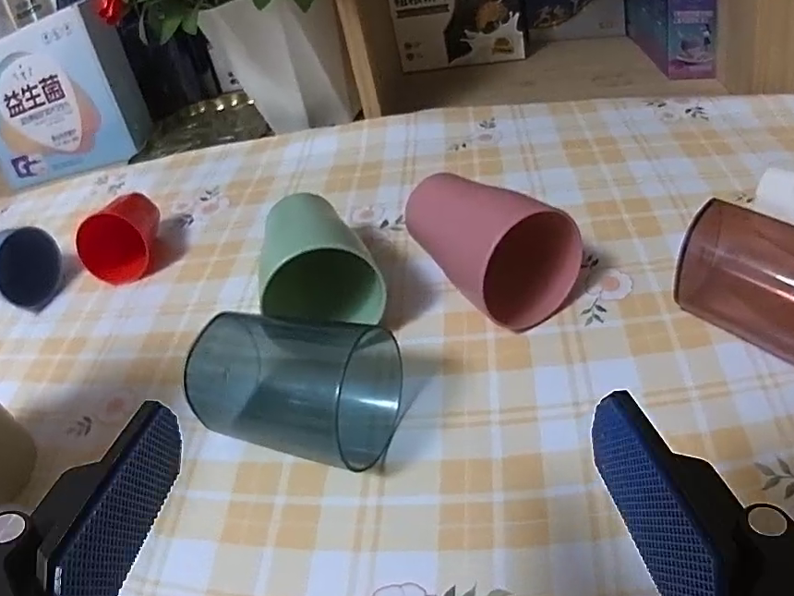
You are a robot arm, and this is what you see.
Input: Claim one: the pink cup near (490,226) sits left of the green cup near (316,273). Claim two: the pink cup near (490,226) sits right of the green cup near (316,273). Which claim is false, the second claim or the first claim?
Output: the first claim
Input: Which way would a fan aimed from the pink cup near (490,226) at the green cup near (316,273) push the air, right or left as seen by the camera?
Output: left
